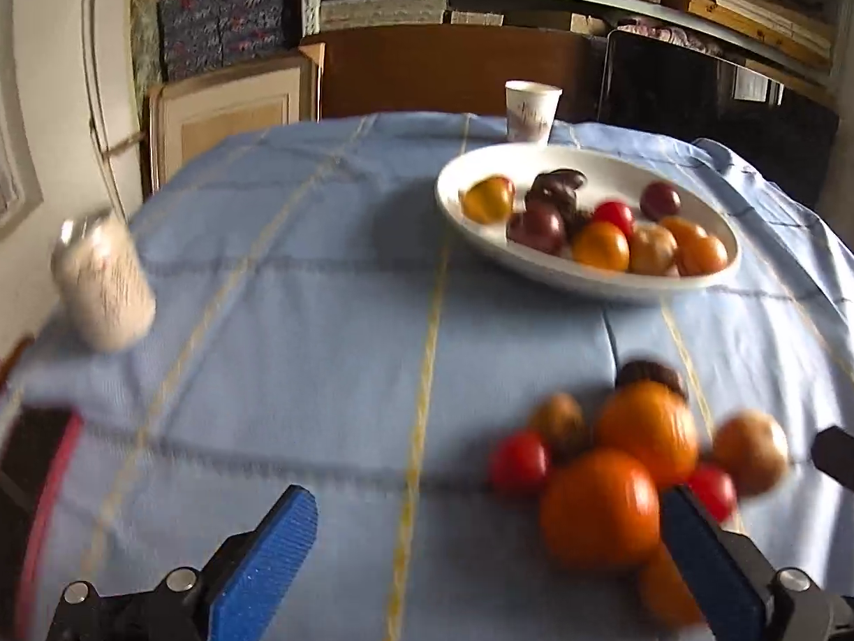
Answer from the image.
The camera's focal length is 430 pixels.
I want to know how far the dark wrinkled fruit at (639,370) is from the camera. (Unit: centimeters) 20.1 centimeters
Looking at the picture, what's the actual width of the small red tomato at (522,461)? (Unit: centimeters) 2.5 centimeters
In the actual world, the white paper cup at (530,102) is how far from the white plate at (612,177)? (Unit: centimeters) 15.6 centimeters
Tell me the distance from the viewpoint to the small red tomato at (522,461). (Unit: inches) 6.7 inches
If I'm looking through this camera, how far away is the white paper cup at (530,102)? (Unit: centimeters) 45.2 centimeters
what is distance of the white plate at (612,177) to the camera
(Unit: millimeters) 406 millimeters
